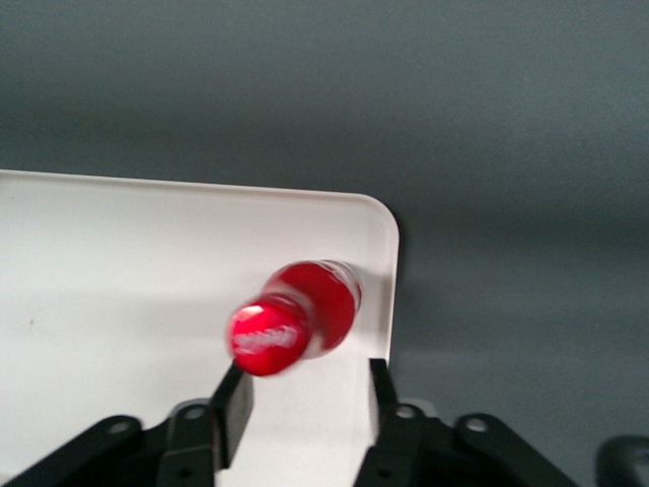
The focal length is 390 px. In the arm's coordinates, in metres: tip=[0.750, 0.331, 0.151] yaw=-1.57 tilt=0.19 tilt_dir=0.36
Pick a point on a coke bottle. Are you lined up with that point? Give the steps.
Coke bottle: at (295, 319)
Where the gripper would land: (332, 320)
Gap right in the image ≈ 0.001 m
Gap up in the image ≈ 0.027 m
Image right, in the arm's axes = (cos(yaw), sin(yaw)) = (cos(-1.57), sin(-1.57)) = (0.001, -1.000)
Image up, in the arm's axes = (-sin(yaw), cos(yaw)) = (1.000, 0.001)
Move = gap right · image right + gap up · image up = 0.001 · (0.001, -1.000) + 0.027 · (1.000, 0.001) = (0.027, -0.001) m
Goal = tip + move = (0.750, 0.331) + (0.027, -0.001) = (0.777, 0.330) m
Distance to move = √(0.027² + (-0.001)²) = 0.027 m
Lined up (within 0.02 m)? 0.027 ≥ 0.02, so no
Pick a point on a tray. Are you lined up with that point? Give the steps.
Tray: at (122, 273)
Where the gripper would land: (332, 320)
Gap right in the image ≈ -0.178 m
Gap up in the image ≈ 0.040 m
Image right, in the arm's axes = (cos(yaw), sin(yaw)) = (cos(-1.57), sin(-1.57)) = (0.001, -1.000)
Image up, in the arm's axes = (-sin(yaw), cos(yaw)) = (1.000, 0.001)
Move = gap right · image right + gap up · image up = -0.178 · (0.001, -1.000) + 0.040 · (1.000, 0.001) = (0.040, 0.178) m
Goal = tip + move = (0.750, 0.331) + (0.040, 0.178) = (0.790, 0.509) m
Distance to move = √(0.040² + 0.178²) = 0.182 m
Lined up (within 0.02 m)? 0.182 ≥ 0.02, so no
